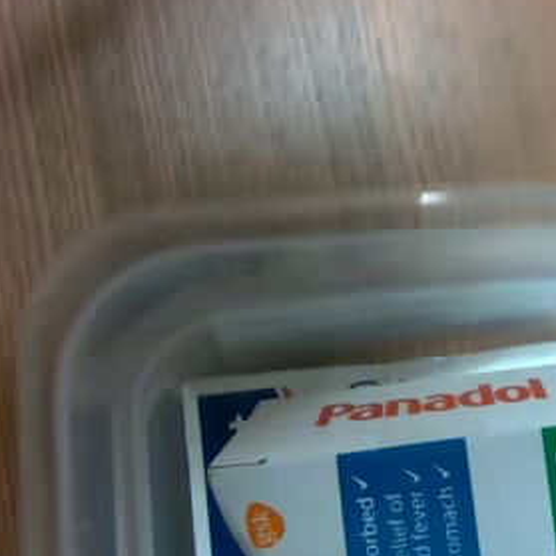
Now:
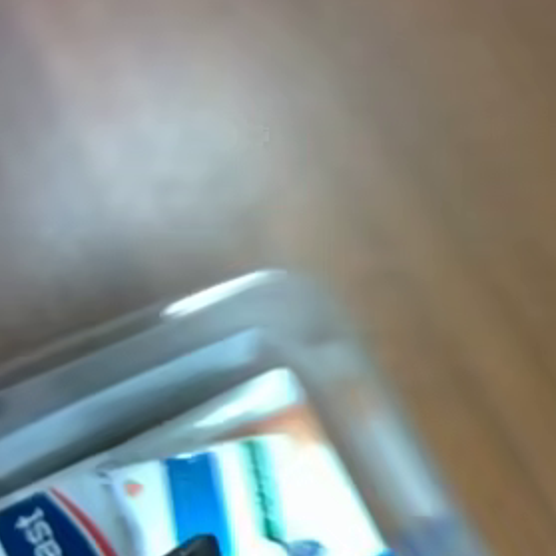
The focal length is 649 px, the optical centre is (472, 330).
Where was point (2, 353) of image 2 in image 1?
[184, 187]
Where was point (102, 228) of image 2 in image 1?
[347, 60]
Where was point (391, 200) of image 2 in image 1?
out of view
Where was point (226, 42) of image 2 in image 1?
out of view
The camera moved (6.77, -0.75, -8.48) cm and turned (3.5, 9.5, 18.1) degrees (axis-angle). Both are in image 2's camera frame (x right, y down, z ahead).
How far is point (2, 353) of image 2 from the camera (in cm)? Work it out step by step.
Same point in image 1: (184, 187)
Lens distortion: too large to triangulate
Depth by eye ~ 25.5 cm
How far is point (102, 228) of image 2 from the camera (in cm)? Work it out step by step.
Same point in image 1: (347, 60)
Lens distortion: small
Without the rotation = (347, 60) rotated by (-3.5, -9.5, -18.1) degrees = (160, 162)
Shift in y = 162 - 228 = -66 px
Pixels from centre = 162 - 330 = -168 px
Depth = (focal length * move down - pixels from centre * move ahead) / shift = (649 * (-0.75) - (-168) * (-8.48)) / (-66) = (-486.75 - 1424.64) / (-66) = -1911.39 / (-66) = 29.0 cm
